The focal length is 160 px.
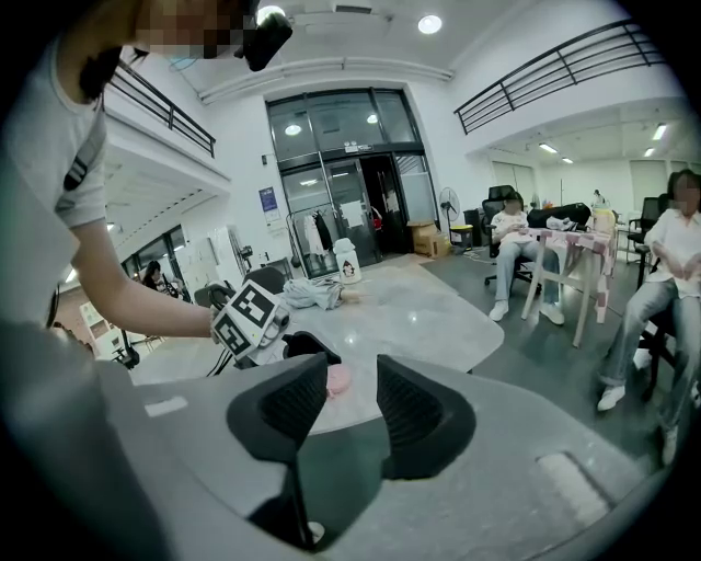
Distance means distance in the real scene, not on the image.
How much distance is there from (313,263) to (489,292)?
311.8 cm

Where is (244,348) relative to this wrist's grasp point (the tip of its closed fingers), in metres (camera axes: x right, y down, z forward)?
(-0.128, 0.044, 0.074)

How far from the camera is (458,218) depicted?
336.5 cm

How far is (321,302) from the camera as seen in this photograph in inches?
19.76

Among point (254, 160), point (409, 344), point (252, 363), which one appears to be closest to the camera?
point (252, 363)

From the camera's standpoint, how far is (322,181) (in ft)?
10.526

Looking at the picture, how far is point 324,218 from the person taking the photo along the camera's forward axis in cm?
333.8

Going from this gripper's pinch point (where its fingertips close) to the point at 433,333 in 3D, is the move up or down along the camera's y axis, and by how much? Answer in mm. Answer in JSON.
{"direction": "down", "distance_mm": 61}

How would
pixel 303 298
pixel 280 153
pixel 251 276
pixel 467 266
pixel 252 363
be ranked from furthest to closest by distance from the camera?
pixel 280 153 > pixel 467 266 > pixel 251 276 > pixel 303 298 > pixel 252 363

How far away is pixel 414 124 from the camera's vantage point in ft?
10.273

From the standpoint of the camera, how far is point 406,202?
11.736 feet

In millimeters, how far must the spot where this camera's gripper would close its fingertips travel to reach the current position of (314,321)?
362

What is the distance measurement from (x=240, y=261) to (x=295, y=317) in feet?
9.292

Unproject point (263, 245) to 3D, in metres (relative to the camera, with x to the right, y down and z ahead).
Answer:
(-1.688, -0.534, 2.988)

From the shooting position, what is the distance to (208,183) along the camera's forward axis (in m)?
1.984

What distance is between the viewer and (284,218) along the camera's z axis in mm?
2980

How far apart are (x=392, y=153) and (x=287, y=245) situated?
10.063 ft

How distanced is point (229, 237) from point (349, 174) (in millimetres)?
2703

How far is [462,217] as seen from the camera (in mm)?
3382

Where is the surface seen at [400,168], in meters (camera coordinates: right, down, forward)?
(1.175, -2.466, 3.415)

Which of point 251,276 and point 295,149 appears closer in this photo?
point 251,276

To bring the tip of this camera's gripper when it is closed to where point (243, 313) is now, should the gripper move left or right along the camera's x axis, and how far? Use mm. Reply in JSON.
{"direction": "left", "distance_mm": 129}

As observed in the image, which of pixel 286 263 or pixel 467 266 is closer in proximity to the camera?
pixel 467 266

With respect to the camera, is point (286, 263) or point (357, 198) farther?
point (357, 198)

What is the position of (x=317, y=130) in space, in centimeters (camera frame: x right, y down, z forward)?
(-71.7, -309.3, 290.4)

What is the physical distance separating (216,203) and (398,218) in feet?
12.923

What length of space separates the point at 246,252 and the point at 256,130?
104.15 inches
